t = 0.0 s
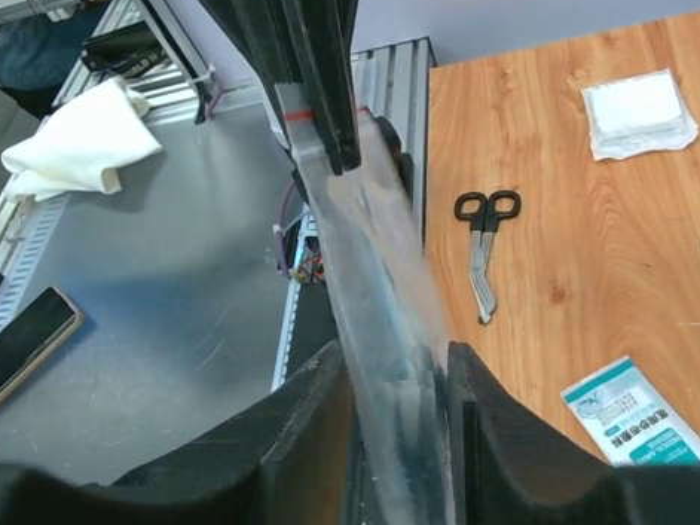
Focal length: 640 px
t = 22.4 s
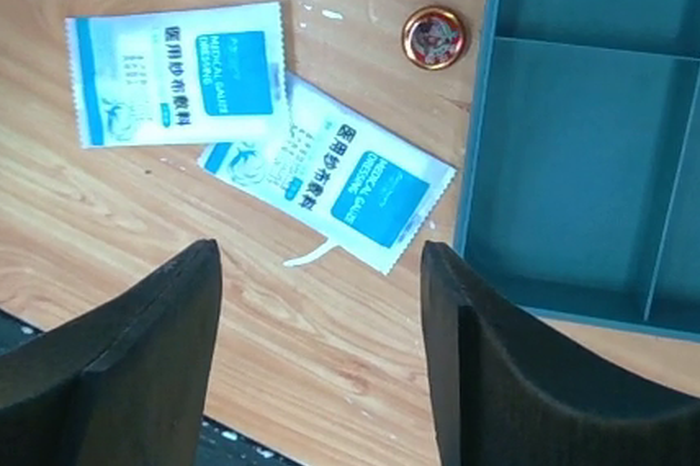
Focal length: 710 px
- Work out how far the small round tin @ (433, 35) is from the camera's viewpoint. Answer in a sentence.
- The depth is 28.2cm.
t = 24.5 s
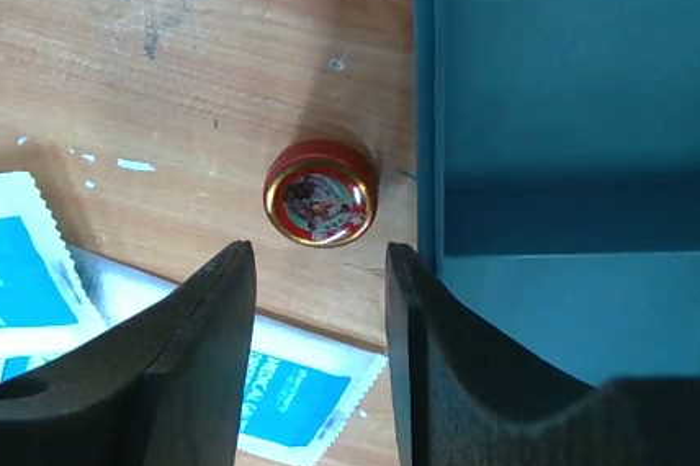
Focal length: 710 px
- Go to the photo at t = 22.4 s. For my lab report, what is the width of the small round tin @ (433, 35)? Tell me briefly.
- About 2.6cm, judging by the image.
